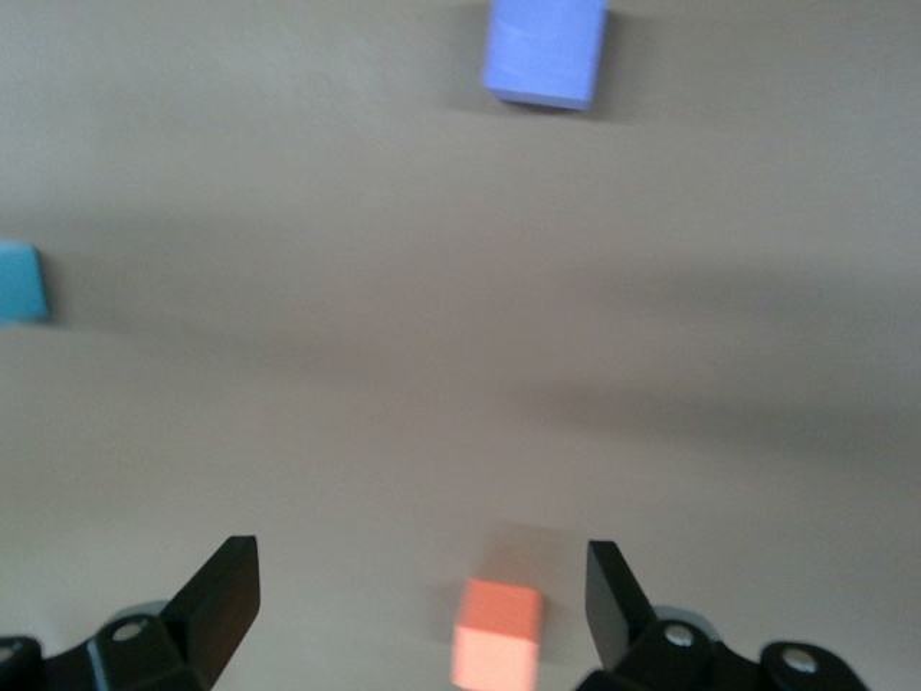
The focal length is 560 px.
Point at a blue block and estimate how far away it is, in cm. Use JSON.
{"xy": [20, 282], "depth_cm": 46.2}
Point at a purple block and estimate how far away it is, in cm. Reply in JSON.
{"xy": [544, 49], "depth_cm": 30.4}
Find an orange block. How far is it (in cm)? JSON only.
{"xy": [497, 634], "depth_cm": 44.2}
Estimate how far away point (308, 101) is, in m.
0.390
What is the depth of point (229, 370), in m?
0.471
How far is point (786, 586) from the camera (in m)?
0.444
